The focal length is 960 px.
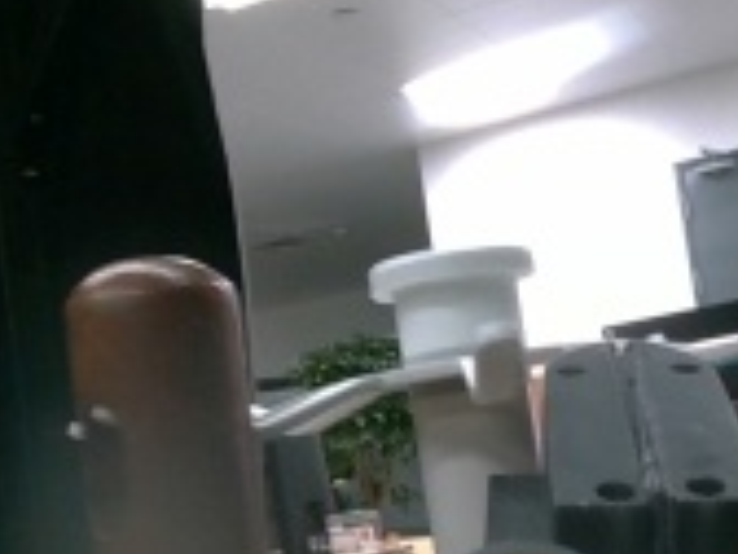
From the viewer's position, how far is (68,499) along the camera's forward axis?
60.39 inches

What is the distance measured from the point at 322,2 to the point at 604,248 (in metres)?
1.960

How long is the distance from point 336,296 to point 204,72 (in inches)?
162.73

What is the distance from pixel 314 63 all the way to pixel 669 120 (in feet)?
5.974

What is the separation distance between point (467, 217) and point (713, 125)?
1.396 meters

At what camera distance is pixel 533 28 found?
416.3cm

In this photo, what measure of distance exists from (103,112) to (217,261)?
0.311m

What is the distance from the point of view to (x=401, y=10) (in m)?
3.949

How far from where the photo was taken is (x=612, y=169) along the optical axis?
4.922 metres

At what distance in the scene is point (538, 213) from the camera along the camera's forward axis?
508.2cm

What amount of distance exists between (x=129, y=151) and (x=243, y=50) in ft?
8.955

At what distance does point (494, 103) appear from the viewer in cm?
491.4

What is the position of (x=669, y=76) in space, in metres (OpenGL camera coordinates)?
(1.535, 1.022, -4.775)

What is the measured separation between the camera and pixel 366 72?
4.463 metres

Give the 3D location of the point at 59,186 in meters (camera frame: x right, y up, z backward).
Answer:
(-0.466, 0.134, -1.599)

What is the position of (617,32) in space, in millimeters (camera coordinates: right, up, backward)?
(1113, 1088, -4237)

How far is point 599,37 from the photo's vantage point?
4260 mm

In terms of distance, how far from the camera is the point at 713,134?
4.684 metres
